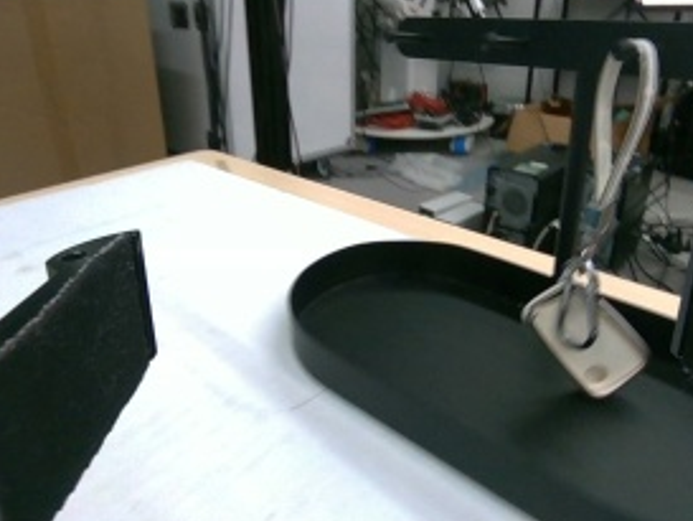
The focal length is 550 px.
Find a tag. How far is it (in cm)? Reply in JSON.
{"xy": [600, 364], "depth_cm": 29.4}
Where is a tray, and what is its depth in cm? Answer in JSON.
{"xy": [630, 463], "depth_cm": 26.1}
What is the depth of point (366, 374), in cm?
28.1
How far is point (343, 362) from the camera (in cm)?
29.2
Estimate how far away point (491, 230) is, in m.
1.741
